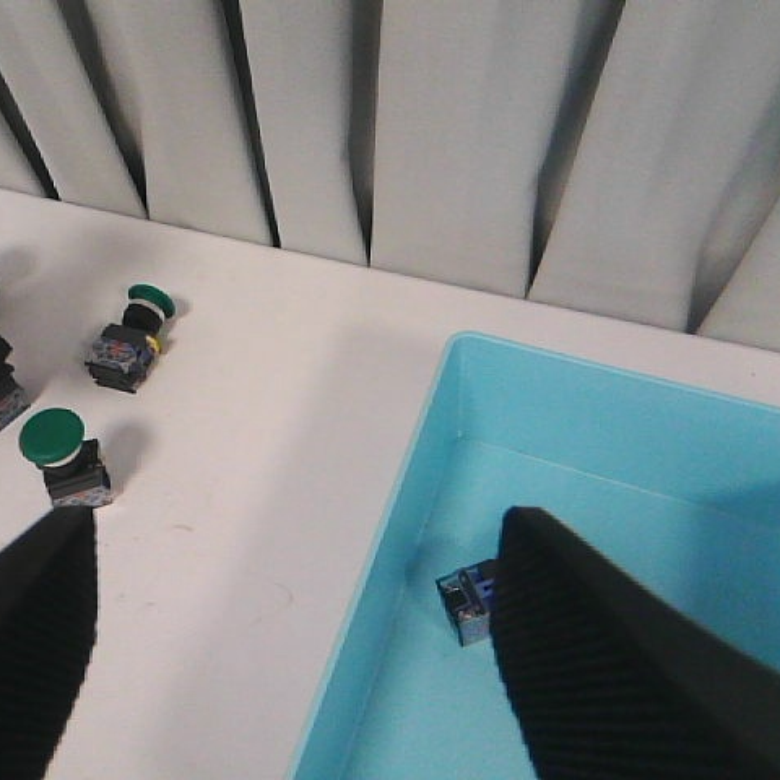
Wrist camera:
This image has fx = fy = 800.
1. Is the green-capped button located at (52, 434)'s width under 8 centimeters? Reply YES or NO.
YES
2. Range to the green-capped button located at (52, 434)? Reply in plain English.
The green-capped button located at (52, 434) has a depth from the camera of 48.3 centimeters.
